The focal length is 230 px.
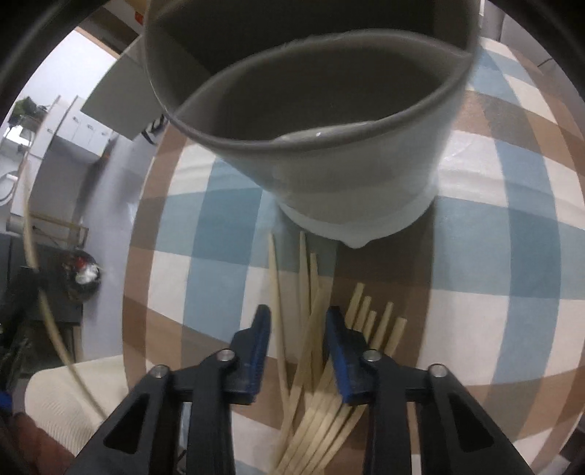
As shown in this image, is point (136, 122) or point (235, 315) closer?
point (235, 315)

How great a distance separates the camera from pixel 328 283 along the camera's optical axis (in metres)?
0.142

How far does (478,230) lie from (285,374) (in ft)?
0.537

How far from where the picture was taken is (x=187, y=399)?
0.217ft

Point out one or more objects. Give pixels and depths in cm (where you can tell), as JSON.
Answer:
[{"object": "desk", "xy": [494, 256]}, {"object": "chopsticks", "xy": [314, 358], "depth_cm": 13.5}]

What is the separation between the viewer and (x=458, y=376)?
0.102m

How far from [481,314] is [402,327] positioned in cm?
5.6

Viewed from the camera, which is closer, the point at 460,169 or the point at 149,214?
the point at 460,169

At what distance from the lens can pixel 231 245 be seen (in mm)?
170

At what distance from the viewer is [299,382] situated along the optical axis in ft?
0.446

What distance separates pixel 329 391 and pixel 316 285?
71mm

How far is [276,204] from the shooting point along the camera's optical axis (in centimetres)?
16.3

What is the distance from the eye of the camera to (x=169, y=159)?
22.4 cm

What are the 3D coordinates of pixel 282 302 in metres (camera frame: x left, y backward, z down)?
(0.011, -0.149, 0.033)

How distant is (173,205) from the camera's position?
20.4cm

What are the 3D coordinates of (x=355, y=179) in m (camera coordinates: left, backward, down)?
(-0.017, -0.062, -0.022)

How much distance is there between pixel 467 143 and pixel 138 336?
1.216ft

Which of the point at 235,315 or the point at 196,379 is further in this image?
the point at 235,315
